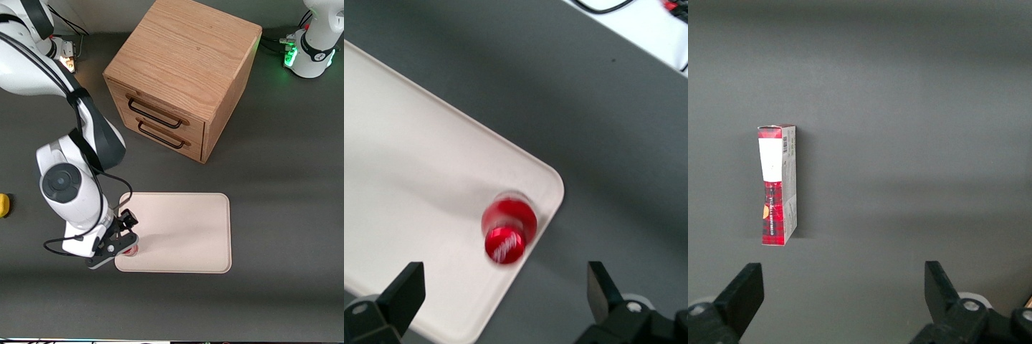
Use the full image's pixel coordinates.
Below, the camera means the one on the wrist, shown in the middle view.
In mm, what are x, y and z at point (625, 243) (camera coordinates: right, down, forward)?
(147, 96, 367)

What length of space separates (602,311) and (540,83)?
307mm

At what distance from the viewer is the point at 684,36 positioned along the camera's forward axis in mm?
365

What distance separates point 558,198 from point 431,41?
26.4cm

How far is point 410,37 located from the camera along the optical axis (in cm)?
36.0

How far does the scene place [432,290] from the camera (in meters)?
0.363

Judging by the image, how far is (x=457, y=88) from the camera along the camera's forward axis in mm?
362

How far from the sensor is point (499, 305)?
366mm

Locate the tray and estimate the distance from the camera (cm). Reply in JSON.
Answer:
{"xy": [388, 180], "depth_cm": 36.1}

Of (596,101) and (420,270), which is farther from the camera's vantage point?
(596,101)

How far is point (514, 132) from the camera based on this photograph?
363mm

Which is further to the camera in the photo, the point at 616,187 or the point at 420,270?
the point at 616,187

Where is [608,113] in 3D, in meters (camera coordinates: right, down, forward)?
(0.122, -0.078, 0.364)

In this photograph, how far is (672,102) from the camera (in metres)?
0.365

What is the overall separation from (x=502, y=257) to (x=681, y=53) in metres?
0.366

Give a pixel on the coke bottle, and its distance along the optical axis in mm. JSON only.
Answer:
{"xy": [508, 226], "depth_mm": 186}

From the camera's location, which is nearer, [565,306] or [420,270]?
[420,270]

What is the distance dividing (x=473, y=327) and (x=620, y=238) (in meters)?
0.228

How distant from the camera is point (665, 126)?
366mm
